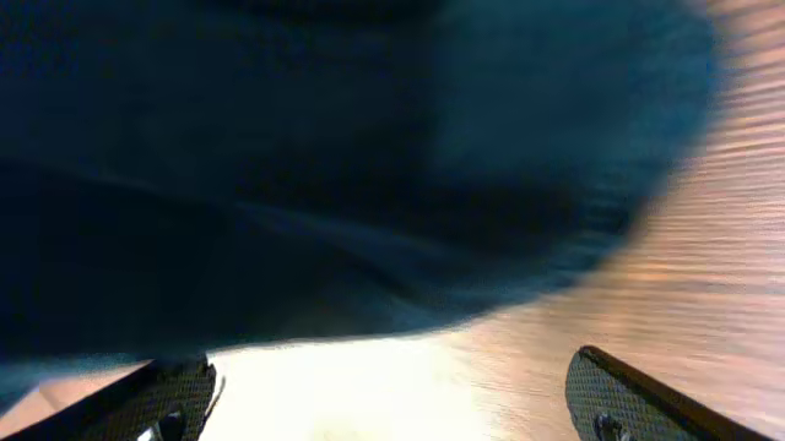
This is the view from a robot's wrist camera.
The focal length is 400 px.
1. Alignment to the shorts at (x=308, y=161), two components please: lateral and vertical. Reply in plain English.
23 millimeters to the left and 39 millimeters up, roughly.
2. Need depth of the shorts at (x=308, y=161) from the camera. Reply in plain English.
About 115 millimeters from the camera.
